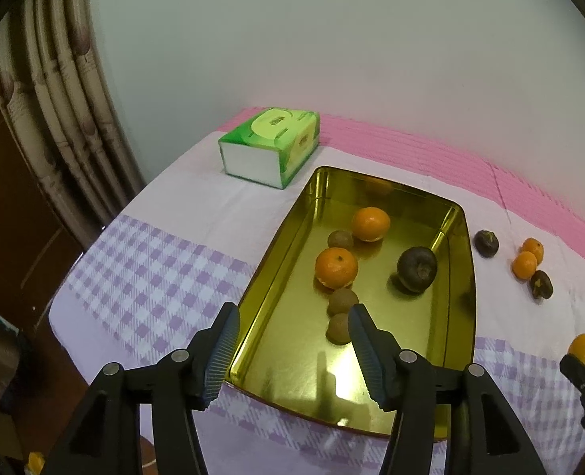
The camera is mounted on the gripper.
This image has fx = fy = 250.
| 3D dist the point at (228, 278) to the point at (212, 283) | 0.017 meters. |
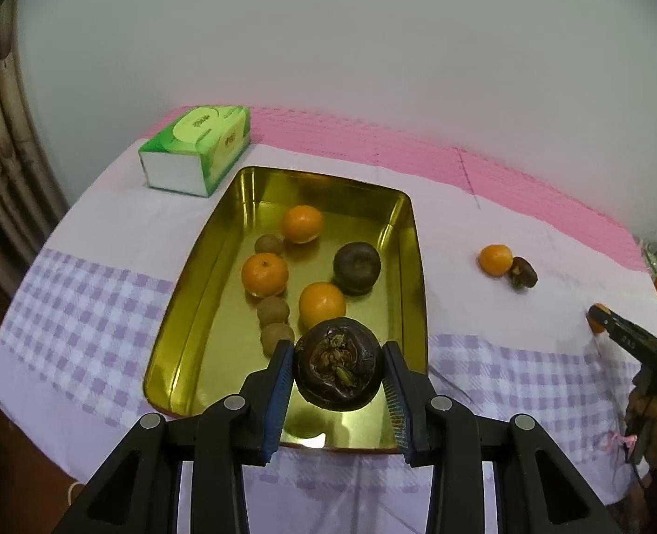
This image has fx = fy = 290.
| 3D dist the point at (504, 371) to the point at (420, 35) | 0.452 meters. |
